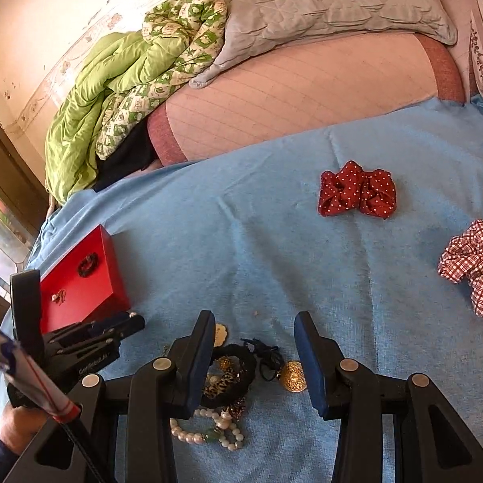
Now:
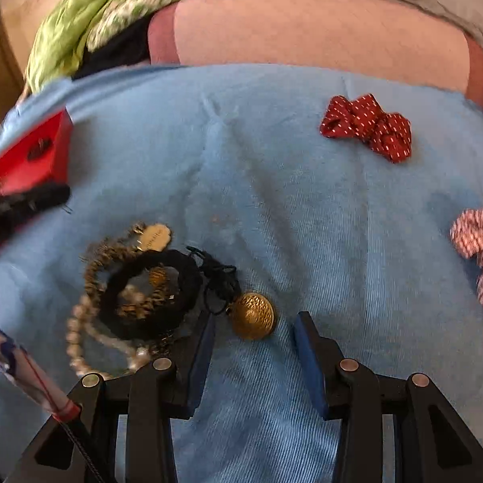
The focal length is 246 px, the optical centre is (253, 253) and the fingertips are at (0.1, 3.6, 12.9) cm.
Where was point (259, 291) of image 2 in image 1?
[297, 359]
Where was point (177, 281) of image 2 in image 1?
[239, 364]
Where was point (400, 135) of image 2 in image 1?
[383, 194]
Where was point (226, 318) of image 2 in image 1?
[277, 381]
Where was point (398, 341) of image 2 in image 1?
[404, 368]
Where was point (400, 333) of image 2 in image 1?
[406, 362]
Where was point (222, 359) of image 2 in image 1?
[279, 408]
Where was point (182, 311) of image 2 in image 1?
[247, 384]
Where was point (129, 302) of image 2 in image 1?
[209, 383]
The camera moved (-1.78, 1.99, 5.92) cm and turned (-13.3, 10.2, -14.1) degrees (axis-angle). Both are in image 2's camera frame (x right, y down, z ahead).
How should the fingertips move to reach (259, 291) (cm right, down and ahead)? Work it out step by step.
In image 1: (297, 359)
Lens distortion: too large to triangulate
Depth ≈ 13.6 cm
Right of the camera = (x - centre x) × depth / focal length = (259 - 253) × 13.6 / 246 = 0.3 cm
Down from the camera = (y - centre y) × depth / focal length = (291 - 253) × 13.6 / 246 = 2.1 cm
From the fingertips = (right, down, depth) - fingertips = (0.3, 2.1, 13.6) - (0.1, 3.6, 12.9) = (0.2, -1.5, 0.7) cm
Between the fingers? maybe
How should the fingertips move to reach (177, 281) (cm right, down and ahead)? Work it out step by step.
In image 1: (239, 364)
Lens distortion: too large to triangulate
Depth ≈ 13.4 cm
Right of the camera ≈ -4.3 cm
Down from the camera ≈ 1.6 cm
From the fingertips = (right, down, depth) - fingertips = (-4.3, 1.6, 13.4) - (0.1, 3.6, 12.9) = (-4.4, -2.0, 0.5) cm
Between the fingers? no
